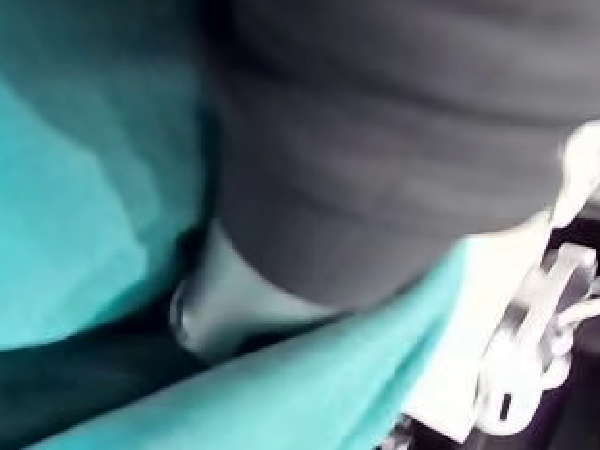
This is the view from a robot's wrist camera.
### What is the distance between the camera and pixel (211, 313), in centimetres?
8.4cm.

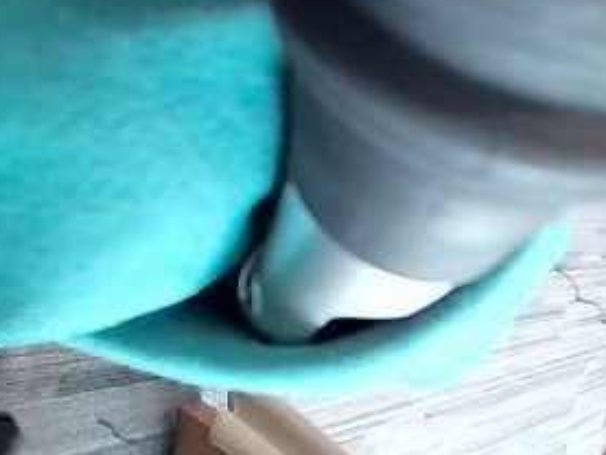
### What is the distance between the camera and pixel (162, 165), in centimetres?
8.4cm.

